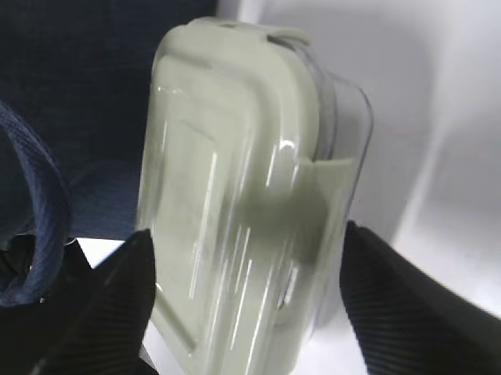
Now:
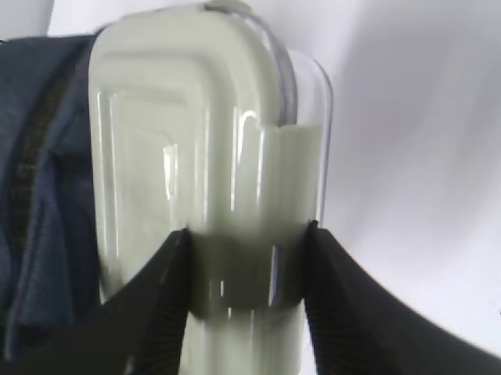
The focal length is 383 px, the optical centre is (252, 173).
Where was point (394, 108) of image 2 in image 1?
out of view
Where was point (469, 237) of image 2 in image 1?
out of view
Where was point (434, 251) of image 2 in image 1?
[447, 105]
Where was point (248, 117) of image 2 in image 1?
moved
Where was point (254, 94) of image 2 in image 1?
moved
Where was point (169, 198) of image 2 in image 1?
moved
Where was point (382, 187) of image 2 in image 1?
[366, 13]
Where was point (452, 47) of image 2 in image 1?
out of view
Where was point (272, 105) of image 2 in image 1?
moved
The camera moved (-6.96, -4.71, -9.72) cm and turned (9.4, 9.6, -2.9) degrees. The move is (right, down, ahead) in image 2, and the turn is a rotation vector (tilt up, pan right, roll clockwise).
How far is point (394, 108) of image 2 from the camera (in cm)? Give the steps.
Match in image 1: out of view, so can't triangulate
Depth ≈ 26.9 cm
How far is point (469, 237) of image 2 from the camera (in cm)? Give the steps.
Match in image 1: out of view, so can't triangulate
Depth ≈ 23.3 cm
